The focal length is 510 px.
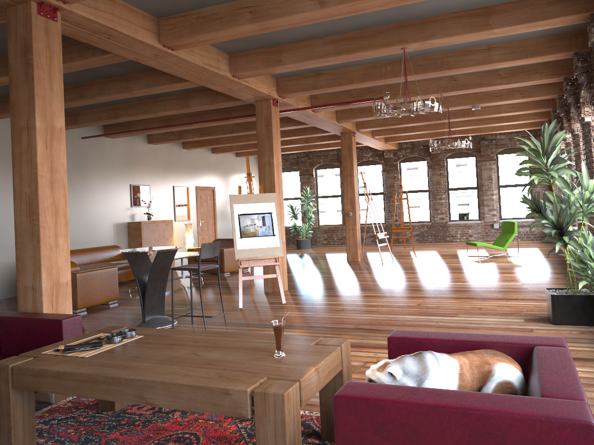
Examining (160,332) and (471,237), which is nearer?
(160,332)

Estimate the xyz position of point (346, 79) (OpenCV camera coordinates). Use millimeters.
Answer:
(733, -1783, 7684)

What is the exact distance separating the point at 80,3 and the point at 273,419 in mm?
3915

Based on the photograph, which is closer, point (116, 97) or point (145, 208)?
point (116, 97)

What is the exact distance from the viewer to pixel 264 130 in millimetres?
8217

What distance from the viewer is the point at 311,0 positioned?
15.6ft

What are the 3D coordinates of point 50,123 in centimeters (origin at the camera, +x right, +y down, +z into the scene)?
(-203, -62, 423)

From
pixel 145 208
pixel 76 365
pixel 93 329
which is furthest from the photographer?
pixel 145 208

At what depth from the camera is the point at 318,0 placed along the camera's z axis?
4725 millimetres

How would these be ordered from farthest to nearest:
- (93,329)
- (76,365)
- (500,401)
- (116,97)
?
(116,97) > (93,329) > (76,365) > (500,401)

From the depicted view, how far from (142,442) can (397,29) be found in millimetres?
4925

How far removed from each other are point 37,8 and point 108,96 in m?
3.54

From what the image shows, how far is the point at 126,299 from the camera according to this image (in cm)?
819

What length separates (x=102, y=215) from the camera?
11.2 metres

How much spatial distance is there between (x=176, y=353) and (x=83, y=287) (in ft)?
16.9

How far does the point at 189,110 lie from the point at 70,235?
3.84 meters

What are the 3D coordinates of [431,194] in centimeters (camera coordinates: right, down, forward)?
(427, -14, 1626)

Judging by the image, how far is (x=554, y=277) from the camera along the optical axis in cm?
827

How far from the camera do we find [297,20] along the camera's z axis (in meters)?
4.96

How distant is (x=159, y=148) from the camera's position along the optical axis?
13.2 m

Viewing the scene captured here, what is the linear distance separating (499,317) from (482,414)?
4.32m

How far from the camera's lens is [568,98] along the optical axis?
7945 mm

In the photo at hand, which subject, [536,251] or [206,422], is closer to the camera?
[206,422]
